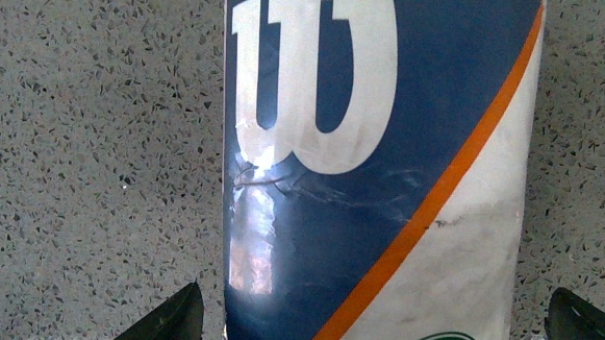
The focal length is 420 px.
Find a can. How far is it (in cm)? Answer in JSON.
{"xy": [382, 66], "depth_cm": 6.5}
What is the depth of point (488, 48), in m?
0.068
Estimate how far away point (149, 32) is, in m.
0.141
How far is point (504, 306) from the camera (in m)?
0.081
